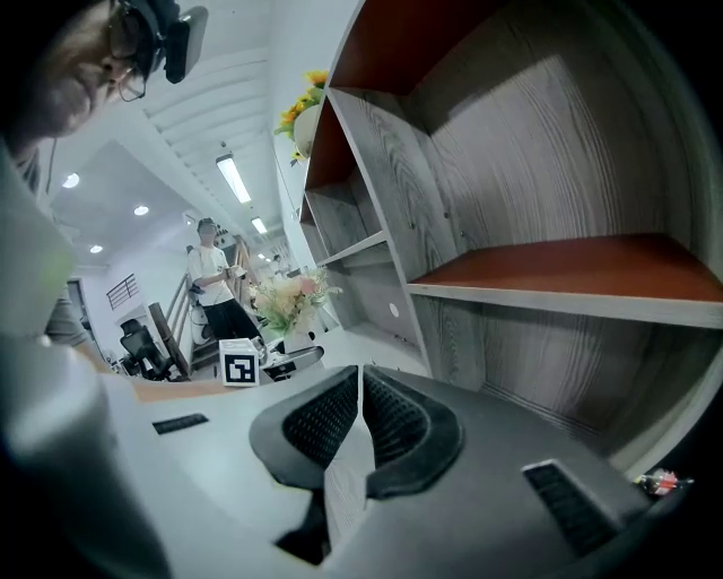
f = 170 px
what's the real distance the spot at column 384, row 180 to the flowers @ column 288, row 297
Write "can't see it" for anything that's not in the picture. Answer: roughly 0.236 meters
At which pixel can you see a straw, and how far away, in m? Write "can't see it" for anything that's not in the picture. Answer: can't see it
